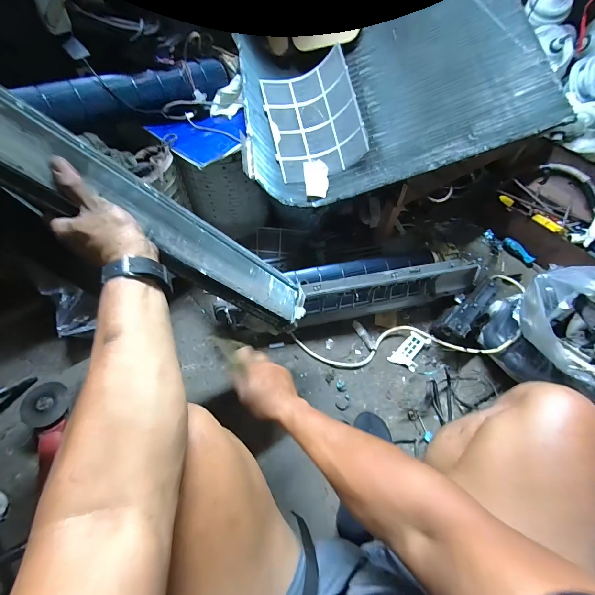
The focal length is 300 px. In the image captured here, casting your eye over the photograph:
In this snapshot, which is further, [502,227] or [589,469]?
[502,227]

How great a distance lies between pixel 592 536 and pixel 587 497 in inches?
1.54

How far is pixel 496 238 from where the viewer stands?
105.3 cm

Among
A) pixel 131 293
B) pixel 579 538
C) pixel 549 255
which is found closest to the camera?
pixel 131 293

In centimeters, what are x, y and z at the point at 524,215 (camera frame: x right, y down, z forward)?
(74.5, -26.9, 97.8)

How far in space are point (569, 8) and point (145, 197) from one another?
1406 mm

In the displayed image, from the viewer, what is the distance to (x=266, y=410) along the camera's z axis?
1.530 ft

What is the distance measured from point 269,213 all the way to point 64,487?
0.88 metres

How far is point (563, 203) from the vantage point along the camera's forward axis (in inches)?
39.20

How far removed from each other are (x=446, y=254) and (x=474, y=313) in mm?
184

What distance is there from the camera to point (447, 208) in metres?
1.10

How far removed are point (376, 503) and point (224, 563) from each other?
0.532 feet

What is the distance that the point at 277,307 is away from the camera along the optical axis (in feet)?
1.81

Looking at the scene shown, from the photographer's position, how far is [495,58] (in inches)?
25.54

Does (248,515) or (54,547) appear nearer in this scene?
(54,547)

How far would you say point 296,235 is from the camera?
0.94 m

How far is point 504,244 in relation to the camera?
3.405ft

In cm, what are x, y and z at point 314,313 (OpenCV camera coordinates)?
(4.8, 4.4, 83.8)

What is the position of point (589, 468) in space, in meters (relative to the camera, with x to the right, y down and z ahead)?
(0.351, 0.206, 0.359)

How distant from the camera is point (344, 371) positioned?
2.746 ft

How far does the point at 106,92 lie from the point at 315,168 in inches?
18.79

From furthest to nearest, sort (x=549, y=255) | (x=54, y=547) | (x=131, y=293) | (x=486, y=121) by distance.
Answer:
(x=549, y=255), (x=486, y=121), (x=131, y=293), (x=54, y=547)

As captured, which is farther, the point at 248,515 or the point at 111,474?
the point at 248,515
